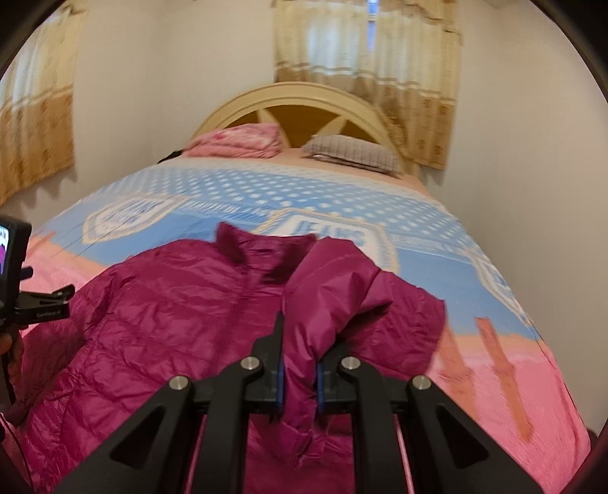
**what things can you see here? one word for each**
bed, jacket, pillow, headboard, curtains, gripper

**Range to the point at (178, 237), in inches?**
17.3 in

**Is the cream headboard near (296, 102) more than 20 in from where the picture was taken? Yes or no?**
Yes

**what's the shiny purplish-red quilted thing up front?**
it's a puffer jacket with long sleeves.

**How much distance separates the camera from the point at (347, 204), in inches?**
27.8 in

**Could you figure out which of the point at (466, 161) and the point at (134, 385) is farther away?**
The point at (466, 161)

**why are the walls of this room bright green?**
the walls aren't green, they're a plain whitish colour.

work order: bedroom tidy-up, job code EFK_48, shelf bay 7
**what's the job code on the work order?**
EFK_48

